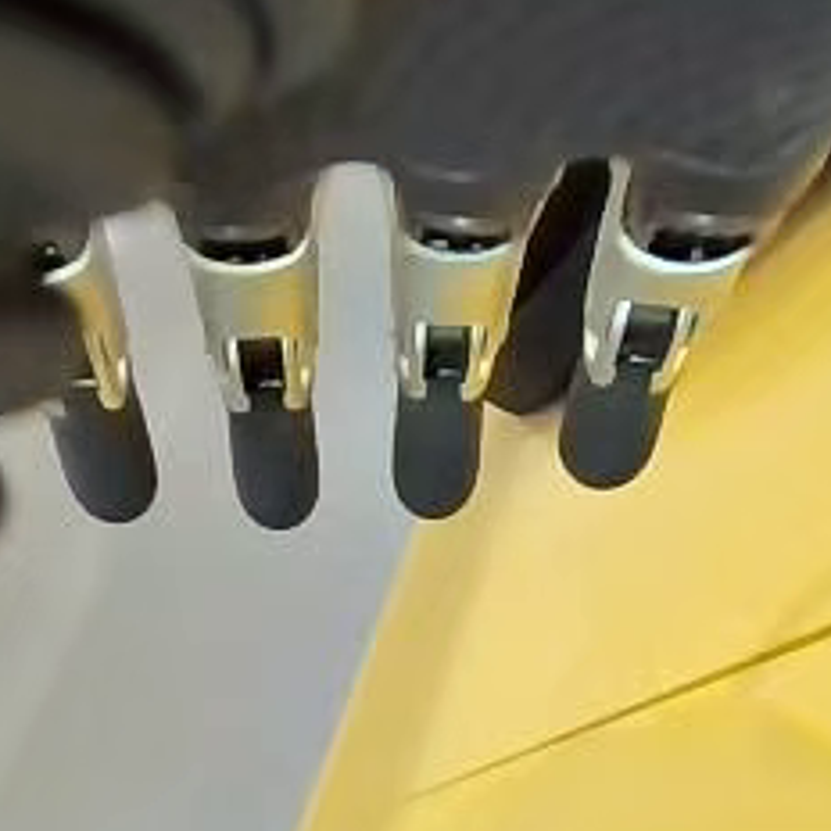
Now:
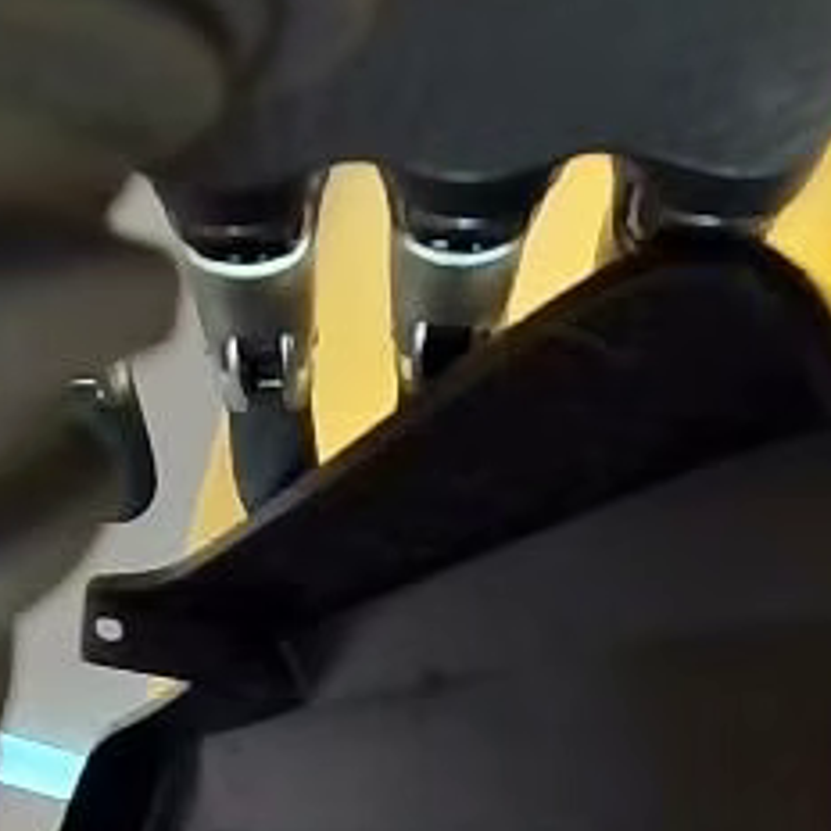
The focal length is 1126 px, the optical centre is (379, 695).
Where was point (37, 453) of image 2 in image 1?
on the gripper
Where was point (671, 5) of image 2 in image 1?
on the gripper
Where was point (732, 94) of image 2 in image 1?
on the gripper
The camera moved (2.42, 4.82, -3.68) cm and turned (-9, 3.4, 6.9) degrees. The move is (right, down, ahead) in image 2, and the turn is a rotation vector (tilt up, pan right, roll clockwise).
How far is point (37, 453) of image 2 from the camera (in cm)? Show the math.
Same point in image 1: it moves with the camera, so can't triangulate
Depth by eye ≈ 6.4 cm
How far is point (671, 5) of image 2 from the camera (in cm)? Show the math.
Same point in image 1: it moves with the camera, so can't triangulate
Depth by eye ≈ 7.0 cm
